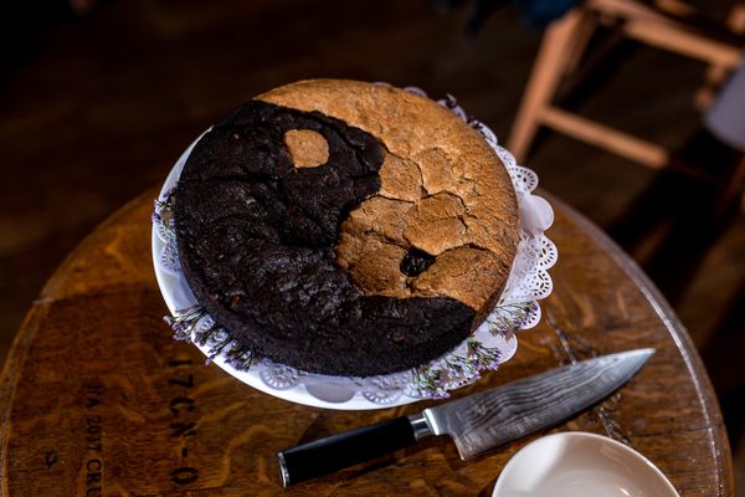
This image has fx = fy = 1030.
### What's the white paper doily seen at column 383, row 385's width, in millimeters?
around 284 millimeters

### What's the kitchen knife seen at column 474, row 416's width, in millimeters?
around 42 millimeters

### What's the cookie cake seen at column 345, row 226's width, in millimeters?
around 264 millimeters

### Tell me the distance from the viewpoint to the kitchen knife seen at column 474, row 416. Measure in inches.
around 31.6 inches

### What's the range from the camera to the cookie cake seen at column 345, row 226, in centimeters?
around 79.2 centimeters

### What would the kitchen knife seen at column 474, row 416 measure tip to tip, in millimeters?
around 305 millimeters

